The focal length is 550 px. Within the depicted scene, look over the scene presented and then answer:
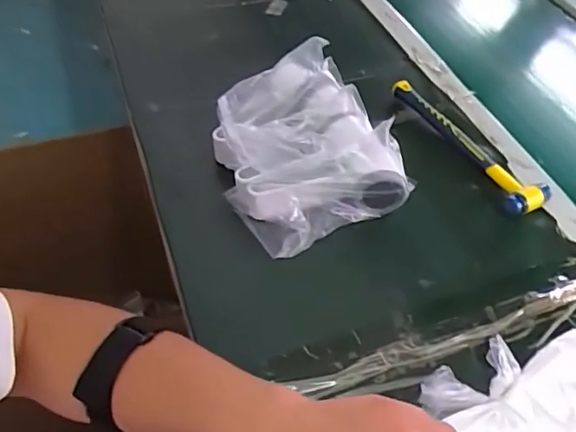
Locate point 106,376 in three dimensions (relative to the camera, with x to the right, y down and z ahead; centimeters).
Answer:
(-11.8, 10.4, 36.9)

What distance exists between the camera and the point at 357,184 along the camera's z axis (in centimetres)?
56.4

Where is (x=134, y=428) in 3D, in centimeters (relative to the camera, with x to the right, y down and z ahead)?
(-10.1, 14.1, 37.5)

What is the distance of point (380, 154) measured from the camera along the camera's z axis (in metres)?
0.569

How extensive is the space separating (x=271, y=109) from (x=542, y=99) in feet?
6.634

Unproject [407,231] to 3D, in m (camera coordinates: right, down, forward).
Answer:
(0.129, 0.017, 0.591)

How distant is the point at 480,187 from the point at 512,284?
0.127m

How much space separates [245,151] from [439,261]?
23.0 cm

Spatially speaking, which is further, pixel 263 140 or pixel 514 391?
pixel 263 140

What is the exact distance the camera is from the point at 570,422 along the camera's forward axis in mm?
388

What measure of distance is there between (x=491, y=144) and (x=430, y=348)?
0.311 meters

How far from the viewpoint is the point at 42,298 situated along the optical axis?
40.4cm

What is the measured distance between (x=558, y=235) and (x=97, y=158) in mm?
708

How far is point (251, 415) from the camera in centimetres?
34.6

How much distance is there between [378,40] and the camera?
84.9 cm

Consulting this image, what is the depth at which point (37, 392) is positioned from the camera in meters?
0.399

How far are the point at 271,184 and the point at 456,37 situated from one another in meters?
1.810

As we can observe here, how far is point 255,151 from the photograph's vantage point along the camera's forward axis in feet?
1.907

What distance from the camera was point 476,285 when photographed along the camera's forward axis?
53.9 cm

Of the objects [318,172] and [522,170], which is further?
[522,170]

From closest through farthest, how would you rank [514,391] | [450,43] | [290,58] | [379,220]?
[514,391]
[379,220]
[290,58]
[450,43]

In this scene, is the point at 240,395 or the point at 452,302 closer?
the point at 240,395

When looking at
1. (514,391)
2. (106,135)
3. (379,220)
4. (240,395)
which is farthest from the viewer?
(106,135)
